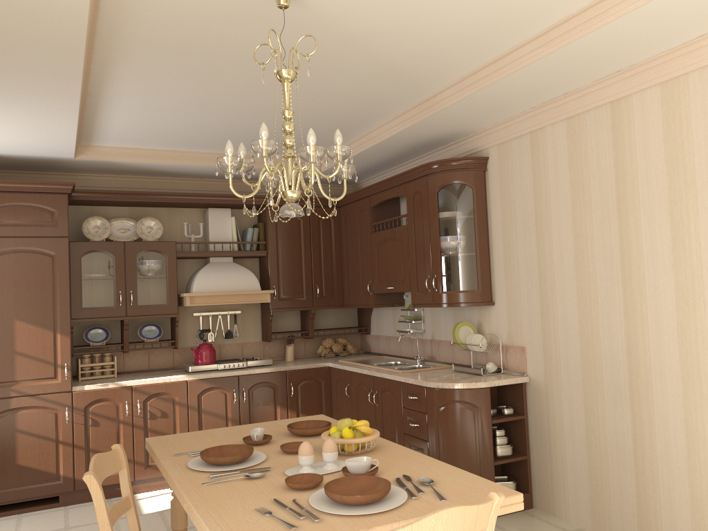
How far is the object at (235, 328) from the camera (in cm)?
551.5
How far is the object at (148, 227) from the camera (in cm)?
509.3
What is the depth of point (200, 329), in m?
5.37
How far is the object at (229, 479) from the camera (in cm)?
211.7
